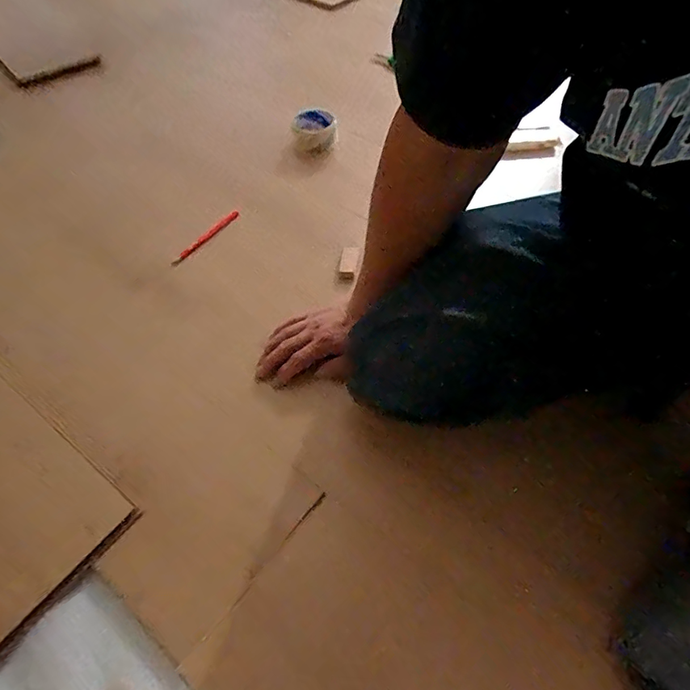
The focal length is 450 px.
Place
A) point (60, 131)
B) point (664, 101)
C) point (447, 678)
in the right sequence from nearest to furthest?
point (664, 101), point (447, 678), point (60, 131)

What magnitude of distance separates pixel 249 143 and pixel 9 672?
0.798 metres

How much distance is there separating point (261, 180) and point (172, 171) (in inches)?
7.21

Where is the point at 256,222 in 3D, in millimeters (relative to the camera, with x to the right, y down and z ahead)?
(-164, -226, 831)

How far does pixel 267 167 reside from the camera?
82.9 cm

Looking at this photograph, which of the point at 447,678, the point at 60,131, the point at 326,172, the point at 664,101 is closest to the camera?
the point at 664,101

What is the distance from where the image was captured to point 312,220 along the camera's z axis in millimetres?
929

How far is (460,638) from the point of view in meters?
0.442

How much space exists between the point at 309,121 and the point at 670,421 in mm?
791

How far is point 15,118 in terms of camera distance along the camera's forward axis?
42.3 centimetres

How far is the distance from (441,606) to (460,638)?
0.032 m

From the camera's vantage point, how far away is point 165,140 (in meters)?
0.647

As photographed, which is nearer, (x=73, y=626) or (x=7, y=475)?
(x=73, y=626)

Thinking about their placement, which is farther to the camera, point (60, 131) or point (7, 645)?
point (60, 131)

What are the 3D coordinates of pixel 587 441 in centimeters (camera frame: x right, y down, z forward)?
(23.4, 9.4, 43.6)

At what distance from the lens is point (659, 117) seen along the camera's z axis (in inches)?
9.20

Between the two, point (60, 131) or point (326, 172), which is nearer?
point (60, 131)

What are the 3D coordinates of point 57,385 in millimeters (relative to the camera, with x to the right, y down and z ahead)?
(-331, 47, 518)

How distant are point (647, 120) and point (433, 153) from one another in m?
0.201

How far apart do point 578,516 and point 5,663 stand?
0.566 meters

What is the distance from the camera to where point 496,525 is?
462 mm

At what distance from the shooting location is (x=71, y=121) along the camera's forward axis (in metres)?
0.490

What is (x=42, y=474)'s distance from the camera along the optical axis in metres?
0.538
